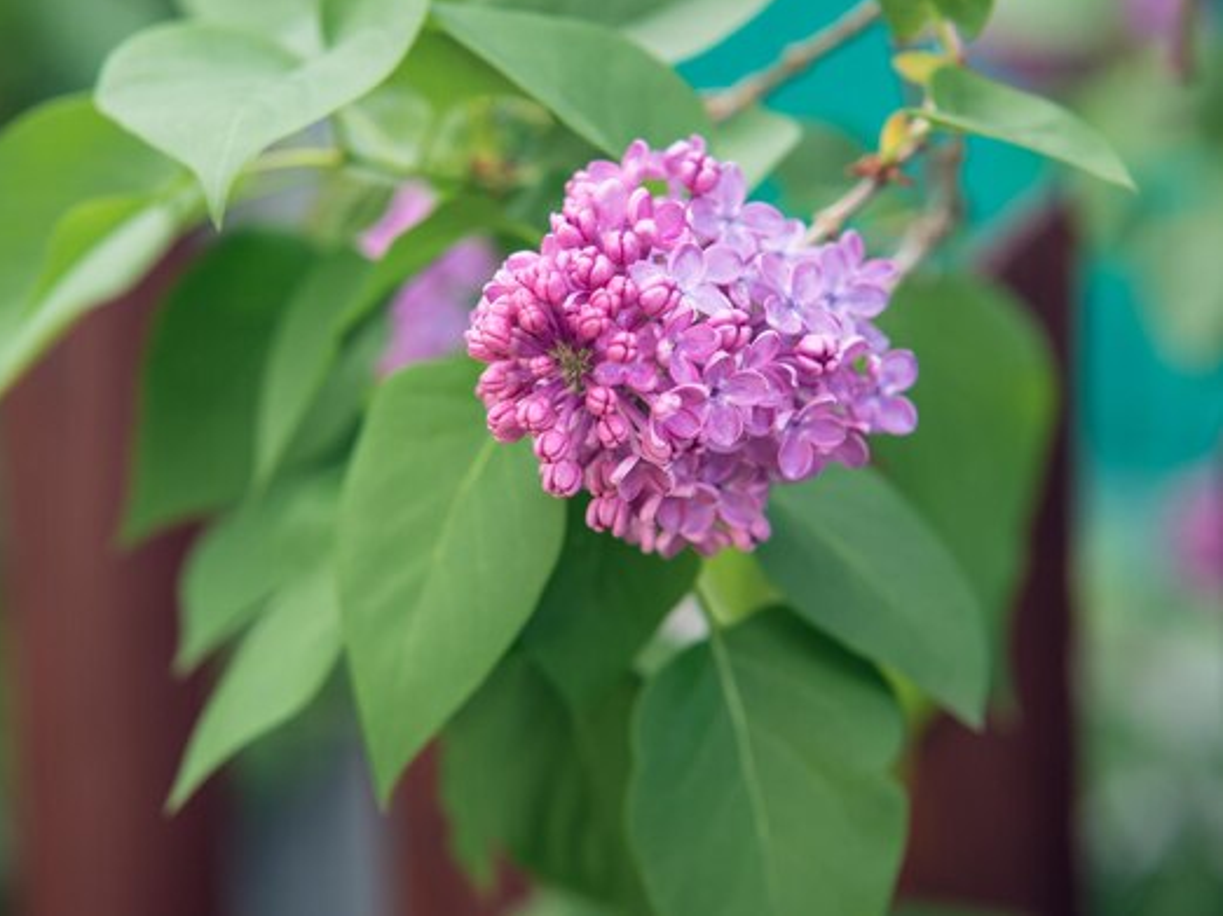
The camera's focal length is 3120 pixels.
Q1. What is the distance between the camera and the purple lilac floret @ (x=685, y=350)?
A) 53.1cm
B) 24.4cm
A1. A

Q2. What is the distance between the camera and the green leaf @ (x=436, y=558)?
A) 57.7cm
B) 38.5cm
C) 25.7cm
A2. A

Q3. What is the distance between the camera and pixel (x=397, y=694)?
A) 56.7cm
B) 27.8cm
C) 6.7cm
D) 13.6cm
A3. A

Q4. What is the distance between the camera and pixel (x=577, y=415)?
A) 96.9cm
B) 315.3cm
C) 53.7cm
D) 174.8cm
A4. C

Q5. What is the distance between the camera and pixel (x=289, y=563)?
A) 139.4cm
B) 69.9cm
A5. B

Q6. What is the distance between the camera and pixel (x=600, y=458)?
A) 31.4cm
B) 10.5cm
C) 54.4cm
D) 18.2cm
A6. C

